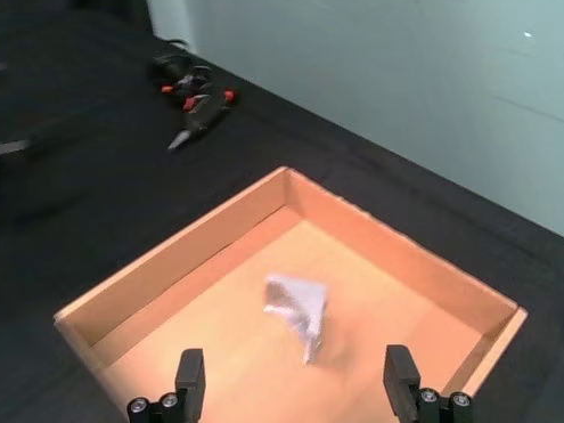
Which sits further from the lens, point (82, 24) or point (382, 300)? point (82, 24)
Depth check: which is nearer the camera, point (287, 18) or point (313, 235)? point (313, 235)
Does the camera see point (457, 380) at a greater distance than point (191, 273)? no
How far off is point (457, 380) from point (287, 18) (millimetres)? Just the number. 717
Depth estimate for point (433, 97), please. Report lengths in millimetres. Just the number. 697
